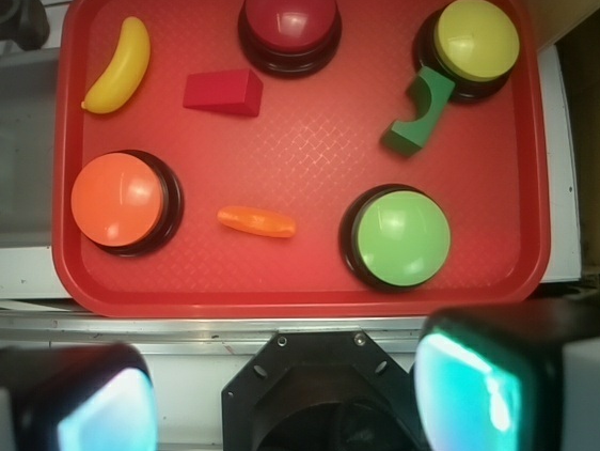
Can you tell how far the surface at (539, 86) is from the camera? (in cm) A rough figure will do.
Looks like 30 cm.

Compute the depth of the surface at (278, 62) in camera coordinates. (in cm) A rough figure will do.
The camera is 29 cm from the surface at (278, 62).

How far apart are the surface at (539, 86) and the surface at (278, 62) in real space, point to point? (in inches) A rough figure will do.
Roughly 9 in in a straight line.

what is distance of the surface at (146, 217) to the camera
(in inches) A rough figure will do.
I'd say 10 in.

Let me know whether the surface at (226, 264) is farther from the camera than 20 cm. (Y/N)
Y.

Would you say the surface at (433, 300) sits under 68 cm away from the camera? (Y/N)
Y.

